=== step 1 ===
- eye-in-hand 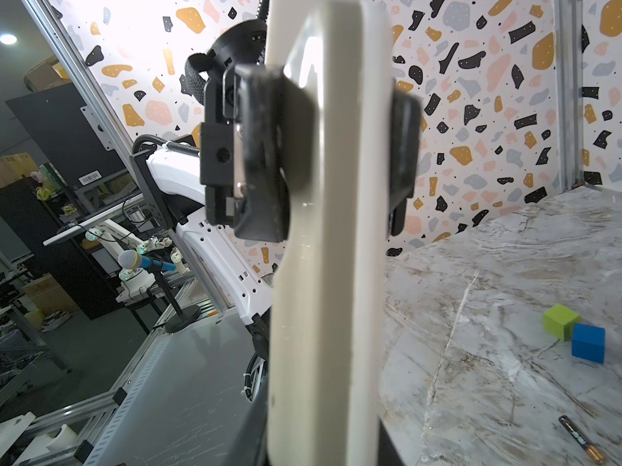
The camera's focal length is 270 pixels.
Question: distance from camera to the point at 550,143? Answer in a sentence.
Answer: The image puts the point at 550,143 at a depth of 68.5 centimetres.

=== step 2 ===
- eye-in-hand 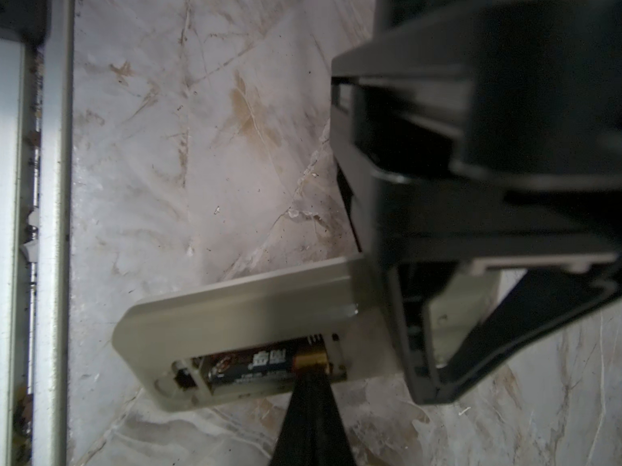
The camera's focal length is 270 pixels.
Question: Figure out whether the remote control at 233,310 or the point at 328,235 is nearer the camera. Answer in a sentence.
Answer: Comparing the point at 328,235 with the remote control at 233,310, the nearer to the camera is the remote control at 233,310.

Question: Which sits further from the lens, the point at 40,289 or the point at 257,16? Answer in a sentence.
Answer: Comparing how far the point at 257,16 and the point at 40,289 are from the camera, the farther is the point at 257,16.

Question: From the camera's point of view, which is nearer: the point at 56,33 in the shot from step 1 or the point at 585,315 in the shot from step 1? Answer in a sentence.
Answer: Comparing how far the point at 56,33 in the shot from step 1 and the point at 585,315 in the shot from step 1 are from the camera, the nearer is the point at 585,315 in the shot from step 1.

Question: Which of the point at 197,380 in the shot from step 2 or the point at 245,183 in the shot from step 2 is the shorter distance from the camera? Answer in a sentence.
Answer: Checking the point at 197,380 in the shot from step 2 against the point at 245,183 in the shot from step 2, the one with less depth is the point at 197,380 in the shot from step 2.

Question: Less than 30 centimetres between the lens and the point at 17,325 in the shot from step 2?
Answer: yes

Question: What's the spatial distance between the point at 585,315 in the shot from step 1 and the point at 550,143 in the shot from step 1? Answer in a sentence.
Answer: The point at 585,315 in the shot from step 1 and the point at 550,143 in the shot from step 1 are 47.6 centimetres apart.

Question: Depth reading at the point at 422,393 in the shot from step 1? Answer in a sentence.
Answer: The range from the camera to the point at 422,393 in the shot from step 1 is 40.2 centimetres.

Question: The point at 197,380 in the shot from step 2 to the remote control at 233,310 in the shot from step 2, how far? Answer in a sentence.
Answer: A string stretched from the point at 197,380 in the shot from step 2 to the remote control at 233,310 in the shot from step 2 would measure 3.5 centimetres.

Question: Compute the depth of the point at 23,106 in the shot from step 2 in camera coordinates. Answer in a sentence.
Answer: From the lens, the point at 23,106 in the shot from step 2 is about 15.2 centimetres away.

